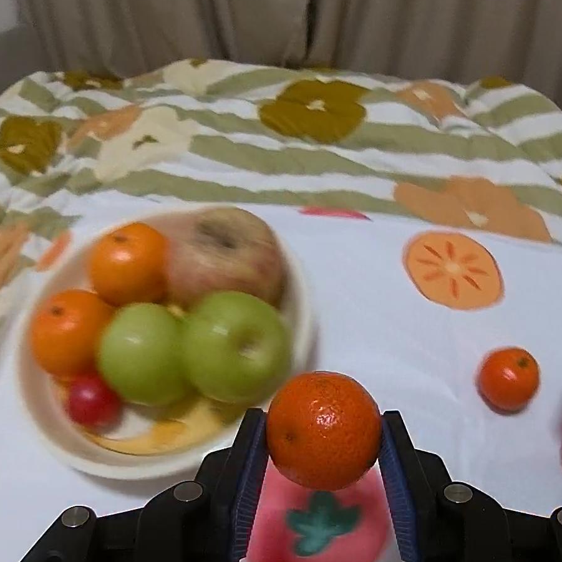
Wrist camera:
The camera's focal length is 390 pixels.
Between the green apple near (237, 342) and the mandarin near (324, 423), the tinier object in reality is the mandarin.
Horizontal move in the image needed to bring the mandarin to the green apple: left.
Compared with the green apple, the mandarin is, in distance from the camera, closer.
